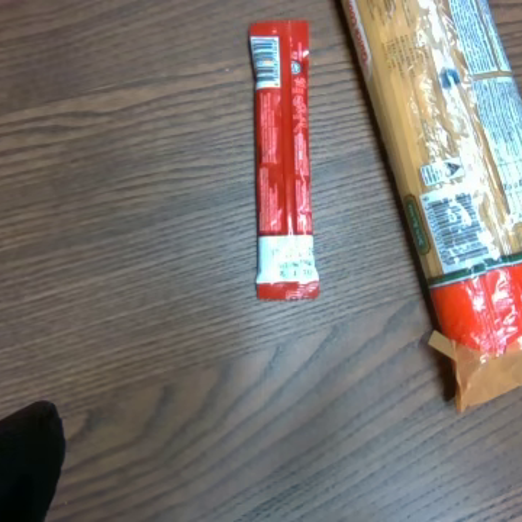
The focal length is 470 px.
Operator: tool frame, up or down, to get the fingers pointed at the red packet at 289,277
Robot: down
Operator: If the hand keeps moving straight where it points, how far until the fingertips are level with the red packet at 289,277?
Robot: about 0.150 metres
